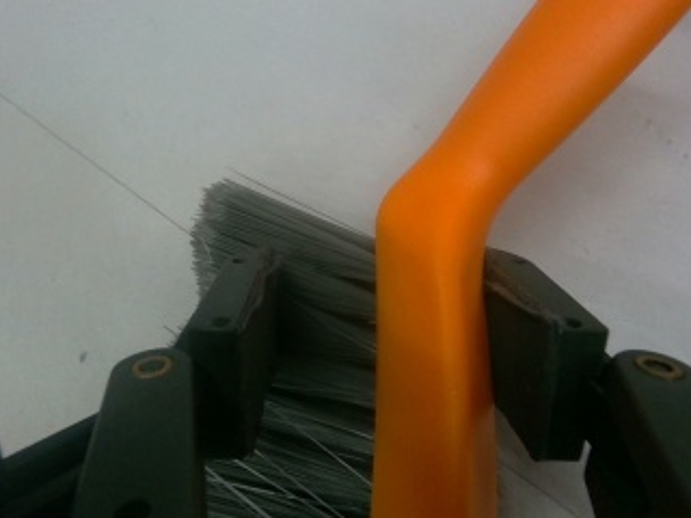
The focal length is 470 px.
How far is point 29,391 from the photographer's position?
0.136 m

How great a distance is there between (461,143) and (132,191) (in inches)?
4.17

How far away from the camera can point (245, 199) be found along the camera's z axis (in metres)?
0.136

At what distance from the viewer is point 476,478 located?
7.8 centimetres

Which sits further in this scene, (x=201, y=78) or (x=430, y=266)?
(x=201, y=78)

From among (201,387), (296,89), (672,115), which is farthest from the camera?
(296,89)

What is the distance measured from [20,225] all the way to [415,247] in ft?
0.458

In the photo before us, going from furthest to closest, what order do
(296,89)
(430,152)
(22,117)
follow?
(22,117) → (296,89) → (430,152)

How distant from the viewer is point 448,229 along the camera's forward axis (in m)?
0.085

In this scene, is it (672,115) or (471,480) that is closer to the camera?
(471,480)

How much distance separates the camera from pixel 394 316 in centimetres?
8.5

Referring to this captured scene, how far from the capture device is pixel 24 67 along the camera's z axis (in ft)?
0.566

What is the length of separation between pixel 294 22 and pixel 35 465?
13.8 cm

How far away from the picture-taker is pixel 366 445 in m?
0.095

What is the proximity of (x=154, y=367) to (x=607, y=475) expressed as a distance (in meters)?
0.066

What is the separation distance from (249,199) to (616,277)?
0.096 m

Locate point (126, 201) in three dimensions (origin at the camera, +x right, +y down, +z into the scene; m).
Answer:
(-0.069, -0.018, 0.145)

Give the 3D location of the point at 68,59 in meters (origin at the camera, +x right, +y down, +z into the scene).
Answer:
(-0.102, -0.073, 0.168)

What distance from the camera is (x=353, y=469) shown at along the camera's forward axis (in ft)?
0.331

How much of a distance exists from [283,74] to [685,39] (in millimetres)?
106

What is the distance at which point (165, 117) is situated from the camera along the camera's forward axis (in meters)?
0.150

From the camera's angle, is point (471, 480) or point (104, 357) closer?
point (471, 480)

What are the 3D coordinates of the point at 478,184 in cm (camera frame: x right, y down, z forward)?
(2.4, -1.4, 8.6)
